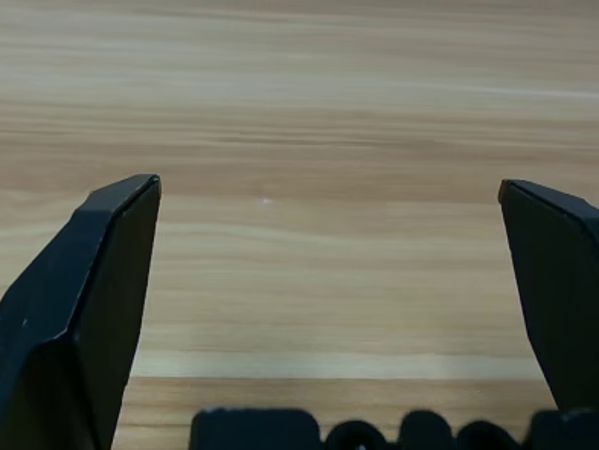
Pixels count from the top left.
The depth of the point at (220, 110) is 27.6 cm.
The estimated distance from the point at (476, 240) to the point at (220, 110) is 12.7 cm.
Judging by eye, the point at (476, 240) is 24.0 cm from the camera.
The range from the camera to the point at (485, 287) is 22.5 cm.
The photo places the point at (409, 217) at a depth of 24.4 cm.
